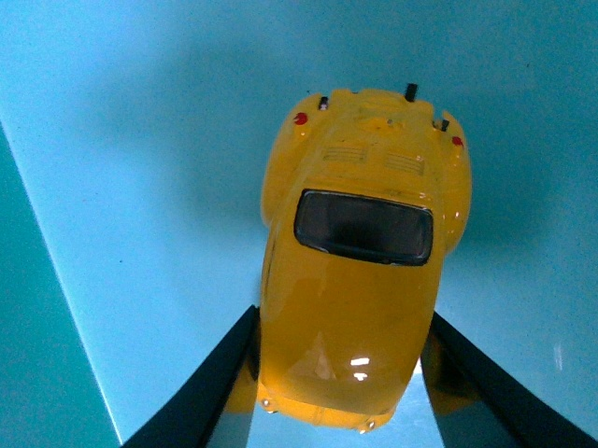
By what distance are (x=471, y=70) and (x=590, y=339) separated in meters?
0.094

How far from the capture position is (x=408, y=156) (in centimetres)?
7.8

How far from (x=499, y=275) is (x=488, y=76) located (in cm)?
6.2

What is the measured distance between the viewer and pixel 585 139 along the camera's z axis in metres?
0.109

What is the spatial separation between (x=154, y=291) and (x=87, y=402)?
53 mm

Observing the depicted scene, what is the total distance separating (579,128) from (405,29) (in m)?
0.059

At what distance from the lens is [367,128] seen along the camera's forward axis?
82 mm

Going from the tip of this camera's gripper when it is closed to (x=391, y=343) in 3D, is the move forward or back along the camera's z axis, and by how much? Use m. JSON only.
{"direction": "back", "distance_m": 0.024}

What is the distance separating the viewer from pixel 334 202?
0.075 m

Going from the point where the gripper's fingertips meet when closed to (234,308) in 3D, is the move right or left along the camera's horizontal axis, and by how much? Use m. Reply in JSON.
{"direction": "left", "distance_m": 0.032}

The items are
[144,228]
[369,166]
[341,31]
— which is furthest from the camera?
[144,228]

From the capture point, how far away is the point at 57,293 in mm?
139

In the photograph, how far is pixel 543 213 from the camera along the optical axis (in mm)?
114

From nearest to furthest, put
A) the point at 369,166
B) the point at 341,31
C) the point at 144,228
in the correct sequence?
the point at 369,166 → the point at 341,31 → the point at 144,228

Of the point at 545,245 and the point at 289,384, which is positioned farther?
the point at 545,245

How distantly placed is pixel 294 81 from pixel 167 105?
0.139 feet

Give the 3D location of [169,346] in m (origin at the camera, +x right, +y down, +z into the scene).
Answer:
(-0.049, 0.045, 0.141)

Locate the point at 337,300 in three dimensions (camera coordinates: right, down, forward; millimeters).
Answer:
(8, 14, 76)

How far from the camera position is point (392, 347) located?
0.078 m

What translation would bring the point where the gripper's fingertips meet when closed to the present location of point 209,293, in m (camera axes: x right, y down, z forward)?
(-0.041, 0.002, 0.032)

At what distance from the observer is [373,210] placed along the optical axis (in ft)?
0.242

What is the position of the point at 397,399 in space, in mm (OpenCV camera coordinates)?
(22, 38, 83)

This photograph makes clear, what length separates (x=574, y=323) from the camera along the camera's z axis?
12.0cm

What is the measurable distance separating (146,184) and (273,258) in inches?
2.79

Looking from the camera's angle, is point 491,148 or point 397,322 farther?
point 491,148

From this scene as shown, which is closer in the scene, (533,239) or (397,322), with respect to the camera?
(397,322)

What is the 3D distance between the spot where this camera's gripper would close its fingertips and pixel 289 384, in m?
0.026
